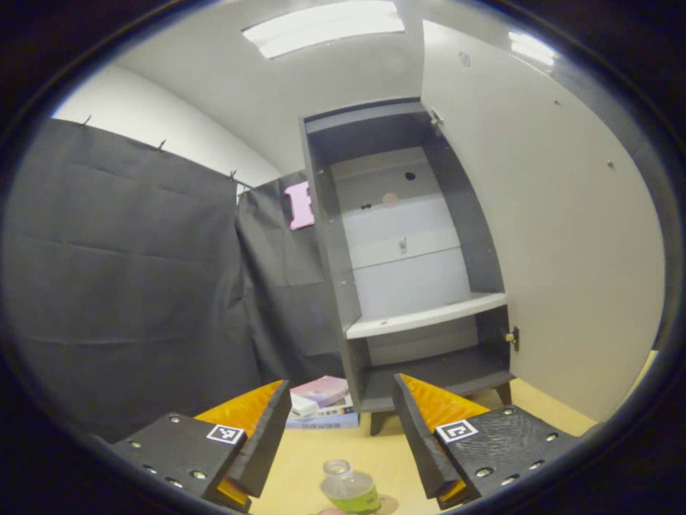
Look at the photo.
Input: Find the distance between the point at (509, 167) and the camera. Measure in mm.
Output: 289
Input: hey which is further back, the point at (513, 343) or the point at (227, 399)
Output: point at (227, 399)
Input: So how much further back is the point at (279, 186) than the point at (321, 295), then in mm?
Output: 309
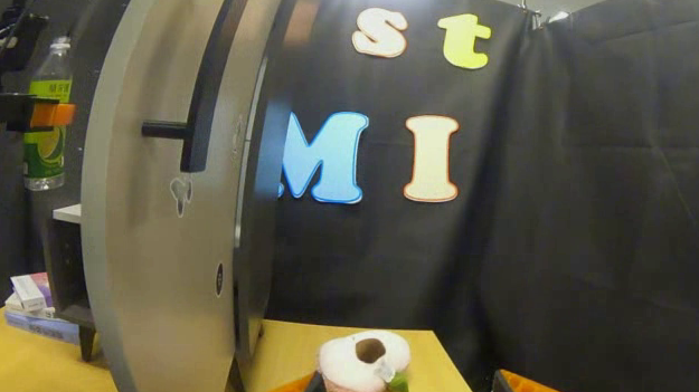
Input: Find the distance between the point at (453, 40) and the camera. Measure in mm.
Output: 1025
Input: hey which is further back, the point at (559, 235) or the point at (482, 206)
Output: point at (482, 206)
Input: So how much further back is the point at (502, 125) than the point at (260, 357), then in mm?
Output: 356
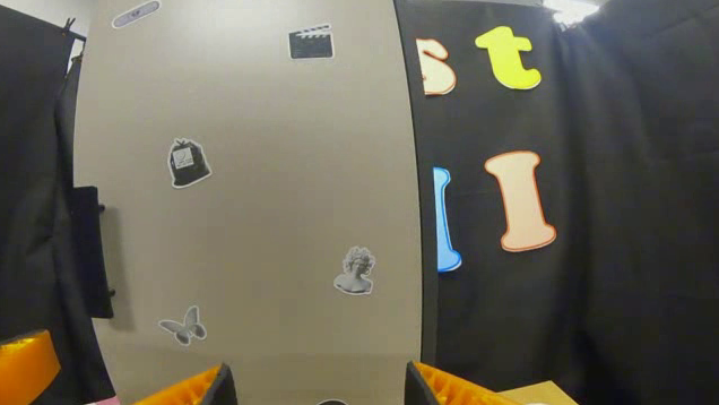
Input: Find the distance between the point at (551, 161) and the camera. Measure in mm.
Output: 875
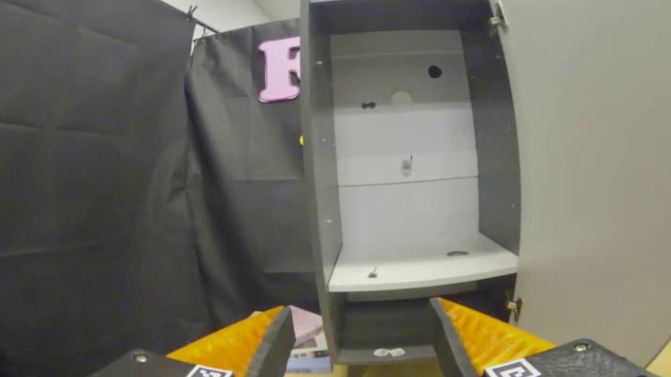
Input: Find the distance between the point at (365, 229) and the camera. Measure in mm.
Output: 819
